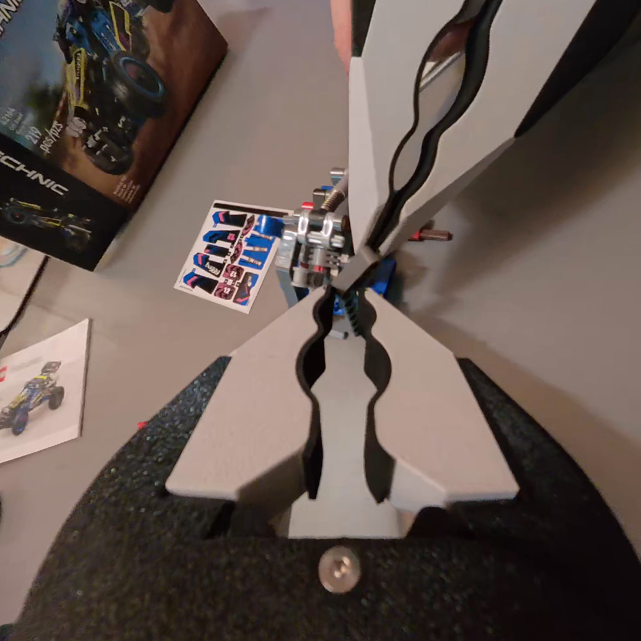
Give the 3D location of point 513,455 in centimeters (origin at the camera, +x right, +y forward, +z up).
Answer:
(3.9, 6.7, -2.7)

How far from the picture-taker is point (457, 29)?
0.14 meters

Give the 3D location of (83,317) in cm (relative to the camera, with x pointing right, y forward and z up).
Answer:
(-21.5, 33.6, 0.2)

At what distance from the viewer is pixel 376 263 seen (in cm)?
13.9

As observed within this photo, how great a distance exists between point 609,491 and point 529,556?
0.11 m

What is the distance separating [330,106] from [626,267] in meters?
0.22

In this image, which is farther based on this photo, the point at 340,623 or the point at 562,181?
the point at 562,181

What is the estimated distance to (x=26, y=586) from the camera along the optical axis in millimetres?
261

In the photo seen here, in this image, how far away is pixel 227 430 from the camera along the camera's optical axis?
7.6 cm

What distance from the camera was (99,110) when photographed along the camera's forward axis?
0.982ft

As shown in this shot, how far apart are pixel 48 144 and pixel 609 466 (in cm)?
40.2

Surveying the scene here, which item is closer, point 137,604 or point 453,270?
point 137,604

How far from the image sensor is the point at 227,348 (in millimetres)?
240

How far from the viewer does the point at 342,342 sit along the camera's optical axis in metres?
0.20

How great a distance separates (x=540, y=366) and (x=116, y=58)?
1.229 ft

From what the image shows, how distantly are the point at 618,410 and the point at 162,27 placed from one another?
41.7 cm

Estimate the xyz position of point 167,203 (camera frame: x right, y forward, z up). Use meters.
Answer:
(-0.136, 0.328, 0.104)

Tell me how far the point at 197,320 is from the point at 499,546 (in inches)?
9.54

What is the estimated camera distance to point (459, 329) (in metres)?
0.17

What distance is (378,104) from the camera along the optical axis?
112mm

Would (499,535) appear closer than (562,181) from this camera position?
Yes
